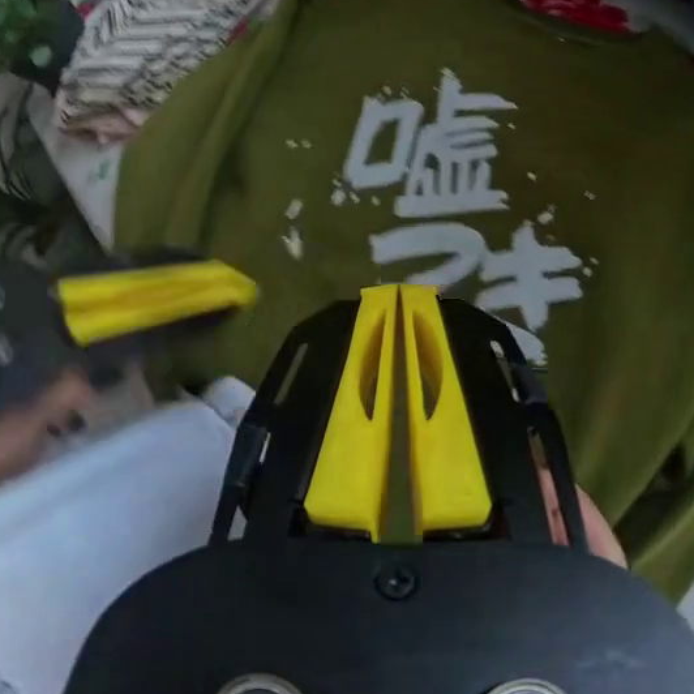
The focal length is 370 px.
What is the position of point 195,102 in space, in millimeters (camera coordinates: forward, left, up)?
(401, 212, 315)

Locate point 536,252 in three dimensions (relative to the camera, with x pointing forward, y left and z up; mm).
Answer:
(280, -162, 78)

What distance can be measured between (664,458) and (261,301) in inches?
15.63

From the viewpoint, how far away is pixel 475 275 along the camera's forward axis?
0.992 ft

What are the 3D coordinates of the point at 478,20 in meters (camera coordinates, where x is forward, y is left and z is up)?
(0.318, -0.154, 0.397)

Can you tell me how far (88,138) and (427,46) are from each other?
621 mm

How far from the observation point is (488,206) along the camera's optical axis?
29.9cm

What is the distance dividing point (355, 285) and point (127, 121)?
0.49 m

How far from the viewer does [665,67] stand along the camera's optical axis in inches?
9.59

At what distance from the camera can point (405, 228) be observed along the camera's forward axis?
0.33 metres

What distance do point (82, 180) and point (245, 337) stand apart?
0.49 m

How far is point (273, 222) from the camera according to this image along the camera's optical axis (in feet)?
1.22

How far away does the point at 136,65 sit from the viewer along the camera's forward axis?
16.14 inches

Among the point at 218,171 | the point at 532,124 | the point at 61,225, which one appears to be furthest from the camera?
the point at 61,225

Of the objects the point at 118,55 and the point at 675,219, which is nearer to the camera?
the point at 675,219

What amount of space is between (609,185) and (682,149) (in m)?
0.12

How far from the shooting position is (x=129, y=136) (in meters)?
0.49

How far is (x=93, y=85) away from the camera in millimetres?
425

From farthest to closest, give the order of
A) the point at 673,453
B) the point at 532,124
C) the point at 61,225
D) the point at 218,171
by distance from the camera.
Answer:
the point at 61,225 > the point at 218,171 > the point at 532,124 > the point at 673,453

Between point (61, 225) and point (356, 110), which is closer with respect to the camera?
point (356, 110)

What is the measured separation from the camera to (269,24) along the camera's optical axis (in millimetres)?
387

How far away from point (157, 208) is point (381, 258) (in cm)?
30.2

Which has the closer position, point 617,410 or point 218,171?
point 617,410
